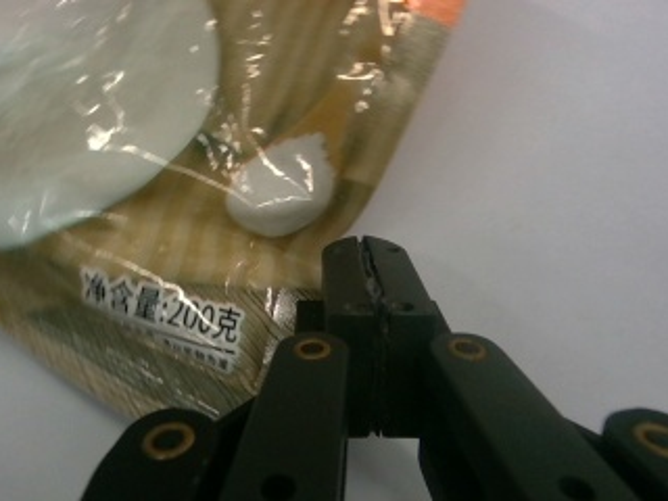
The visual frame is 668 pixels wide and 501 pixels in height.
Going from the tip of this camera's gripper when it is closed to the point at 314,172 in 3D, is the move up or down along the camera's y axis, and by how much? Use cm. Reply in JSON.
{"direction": "up", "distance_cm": 2.4}

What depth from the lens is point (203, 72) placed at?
0.405 ft

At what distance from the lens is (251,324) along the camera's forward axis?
0.089 metres

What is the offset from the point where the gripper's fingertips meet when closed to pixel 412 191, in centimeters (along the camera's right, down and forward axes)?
(1.6, -2.3, 1.2)

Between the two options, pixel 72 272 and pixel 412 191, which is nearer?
pixel 72 272

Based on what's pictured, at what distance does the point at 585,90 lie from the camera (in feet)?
0.453

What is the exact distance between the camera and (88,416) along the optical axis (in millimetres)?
93

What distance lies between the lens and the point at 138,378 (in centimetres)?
8.6

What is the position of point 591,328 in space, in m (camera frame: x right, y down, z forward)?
(0.062, 0.019, 0.111)

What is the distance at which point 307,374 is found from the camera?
65 millimetres

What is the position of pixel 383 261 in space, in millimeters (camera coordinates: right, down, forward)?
(9, 2, 89)

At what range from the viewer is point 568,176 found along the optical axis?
5.00 inches

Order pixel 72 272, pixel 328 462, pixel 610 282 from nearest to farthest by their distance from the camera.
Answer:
1. pixel 328 462
2. pixel 72 272
3. pixel 610 282

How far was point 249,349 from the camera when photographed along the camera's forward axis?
0.088 m

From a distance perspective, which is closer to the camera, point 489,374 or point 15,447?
point 489,374

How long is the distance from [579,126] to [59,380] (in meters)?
0.148

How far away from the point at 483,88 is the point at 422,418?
0.104m

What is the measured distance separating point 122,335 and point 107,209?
30 millimetres

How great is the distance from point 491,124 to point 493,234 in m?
0.035

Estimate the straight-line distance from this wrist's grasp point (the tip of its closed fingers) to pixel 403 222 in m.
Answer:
0.021

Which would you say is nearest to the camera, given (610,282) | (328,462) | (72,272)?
(328,462)

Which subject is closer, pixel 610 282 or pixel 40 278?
pixel 40 278

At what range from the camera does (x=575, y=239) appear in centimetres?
12.0

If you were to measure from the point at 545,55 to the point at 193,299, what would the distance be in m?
0.130

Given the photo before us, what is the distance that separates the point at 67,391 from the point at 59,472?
0.067 ft

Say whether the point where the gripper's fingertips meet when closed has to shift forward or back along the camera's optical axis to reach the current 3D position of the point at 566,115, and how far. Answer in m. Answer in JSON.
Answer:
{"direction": "forward", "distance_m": 0.022}

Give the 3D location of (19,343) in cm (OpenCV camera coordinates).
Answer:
(-6.3, 1.9, 8.9)
